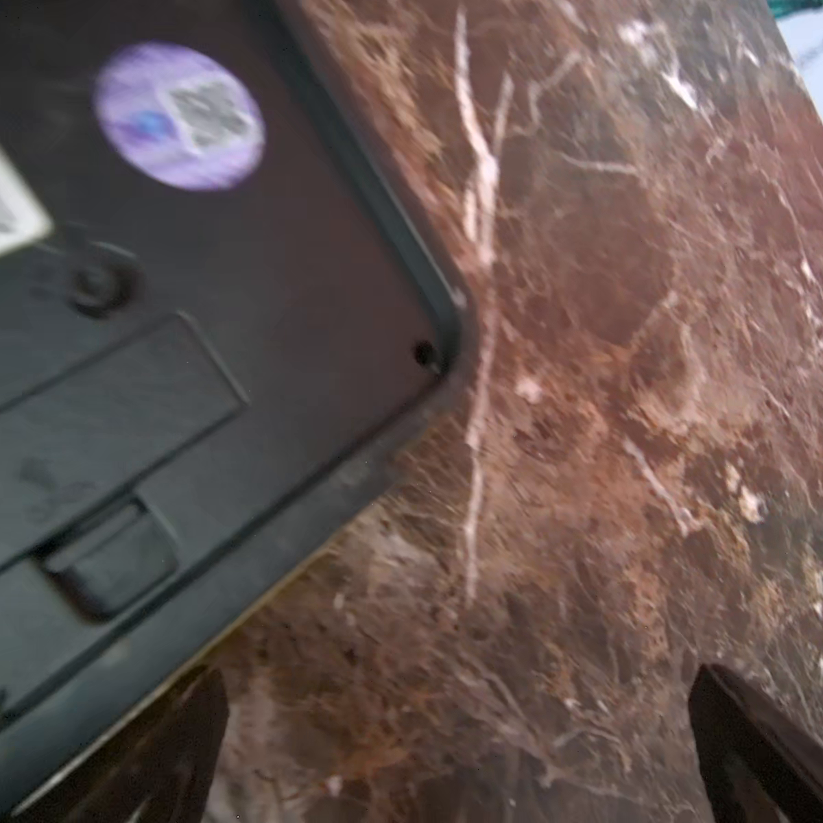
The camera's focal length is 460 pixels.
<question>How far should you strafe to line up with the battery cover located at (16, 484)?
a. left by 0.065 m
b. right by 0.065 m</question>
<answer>a.</answer>
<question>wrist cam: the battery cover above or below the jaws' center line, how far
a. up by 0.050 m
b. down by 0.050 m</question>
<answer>a.</answer>
